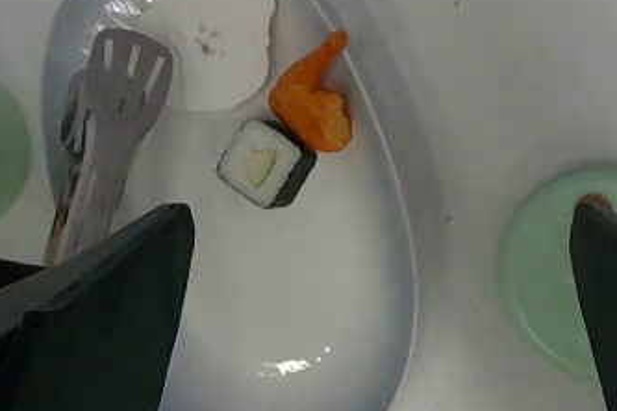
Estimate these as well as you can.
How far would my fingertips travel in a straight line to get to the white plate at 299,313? 0.273 metres
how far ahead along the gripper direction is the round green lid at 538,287 0.092 metres
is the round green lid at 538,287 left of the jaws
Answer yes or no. no
